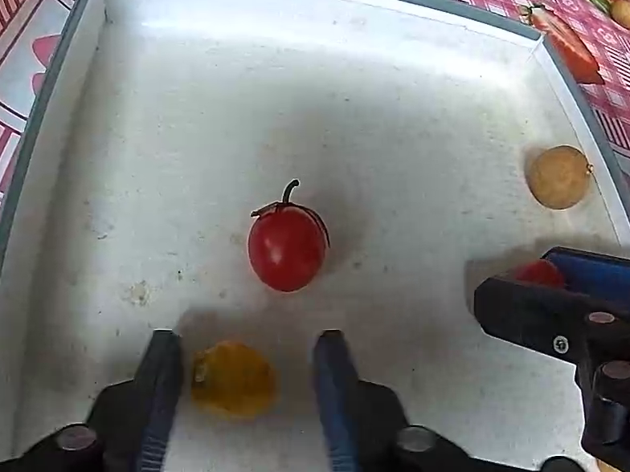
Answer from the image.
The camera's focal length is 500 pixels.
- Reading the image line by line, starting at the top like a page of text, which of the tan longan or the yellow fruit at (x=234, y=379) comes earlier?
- The tan longan.
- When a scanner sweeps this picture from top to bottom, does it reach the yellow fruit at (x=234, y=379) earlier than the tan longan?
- No.
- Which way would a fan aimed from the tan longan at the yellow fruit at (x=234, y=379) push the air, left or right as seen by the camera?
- Left.
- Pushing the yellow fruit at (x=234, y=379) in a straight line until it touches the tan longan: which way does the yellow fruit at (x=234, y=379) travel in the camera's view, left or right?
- Right.
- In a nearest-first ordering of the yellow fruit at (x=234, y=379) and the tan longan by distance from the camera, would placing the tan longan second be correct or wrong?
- Correct.
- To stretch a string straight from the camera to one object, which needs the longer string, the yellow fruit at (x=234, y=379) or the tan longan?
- The tan longan.
